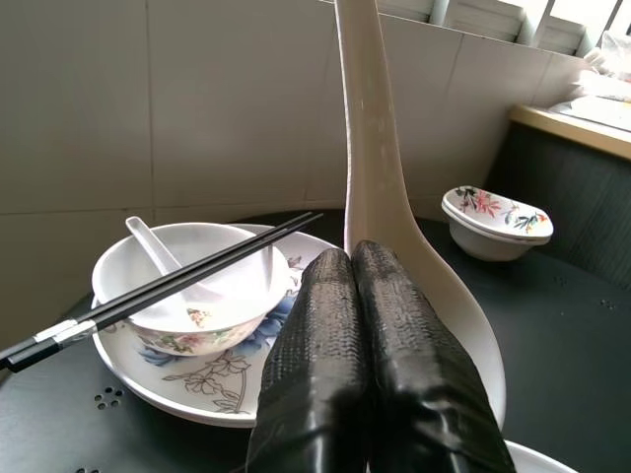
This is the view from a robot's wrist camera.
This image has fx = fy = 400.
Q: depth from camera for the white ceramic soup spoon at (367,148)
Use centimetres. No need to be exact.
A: That's 12 cm.
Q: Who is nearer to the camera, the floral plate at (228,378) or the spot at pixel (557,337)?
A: Closer: the floral plate at (228,378)
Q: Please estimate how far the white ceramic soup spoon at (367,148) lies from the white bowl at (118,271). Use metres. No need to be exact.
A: approx 0.23 m
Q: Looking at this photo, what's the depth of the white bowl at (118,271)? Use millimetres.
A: Around 282 mm.
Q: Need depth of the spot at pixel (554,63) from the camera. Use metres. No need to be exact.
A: It's roughly 0.63 m from the lens.
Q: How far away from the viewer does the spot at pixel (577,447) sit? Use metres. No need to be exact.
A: About 0.27 m from the camera.
